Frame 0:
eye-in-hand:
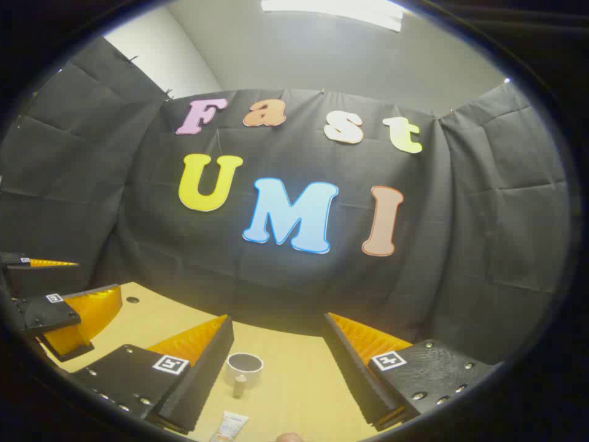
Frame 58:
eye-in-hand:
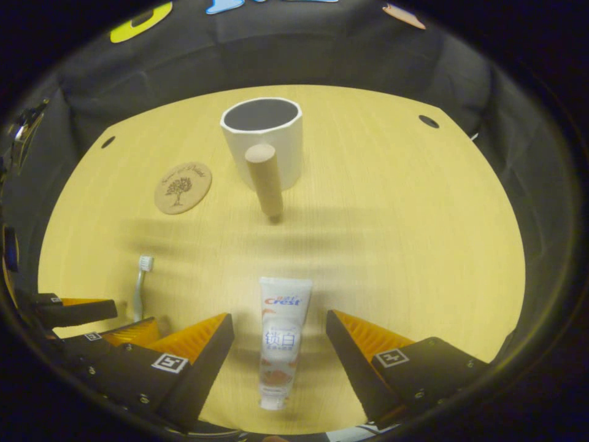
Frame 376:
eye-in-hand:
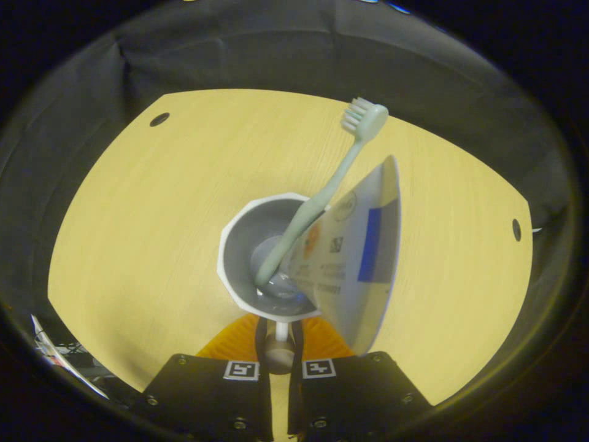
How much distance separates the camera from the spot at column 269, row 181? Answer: 0.253 meters from the camera.
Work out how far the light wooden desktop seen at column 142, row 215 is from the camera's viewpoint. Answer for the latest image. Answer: Estimated at 0.238 meters.
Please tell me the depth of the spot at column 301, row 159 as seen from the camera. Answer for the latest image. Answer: About 0.265 meters.
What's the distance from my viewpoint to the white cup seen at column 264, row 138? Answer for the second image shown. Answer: 0.150 meters.
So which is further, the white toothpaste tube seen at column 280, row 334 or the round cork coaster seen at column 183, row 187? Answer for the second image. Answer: The round cork coaster lies farther out.
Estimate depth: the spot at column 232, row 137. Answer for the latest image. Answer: Roughly 0.286 meters from the viewpoint.
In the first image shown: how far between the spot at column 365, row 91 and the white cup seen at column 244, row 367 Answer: Somewhere around 2.474 meters.
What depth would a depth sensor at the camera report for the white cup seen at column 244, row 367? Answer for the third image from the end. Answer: Close to 0.311 meters.
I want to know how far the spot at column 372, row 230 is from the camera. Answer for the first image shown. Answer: The depth is 0.741 meters.
